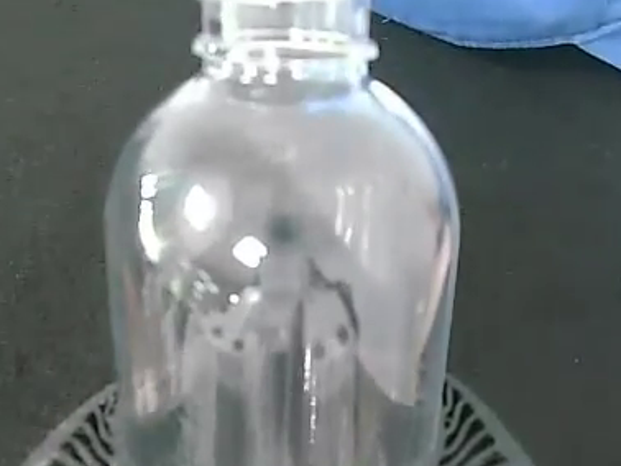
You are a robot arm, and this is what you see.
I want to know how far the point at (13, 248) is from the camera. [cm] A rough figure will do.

28

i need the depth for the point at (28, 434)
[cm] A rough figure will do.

25

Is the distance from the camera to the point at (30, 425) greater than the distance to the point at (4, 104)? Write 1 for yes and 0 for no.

0

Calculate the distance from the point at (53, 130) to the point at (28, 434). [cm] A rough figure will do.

12

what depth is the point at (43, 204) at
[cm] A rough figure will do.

28

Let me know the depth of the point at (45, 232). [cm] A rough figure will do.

28

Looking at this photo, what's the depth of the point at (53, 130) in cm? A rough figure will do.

29

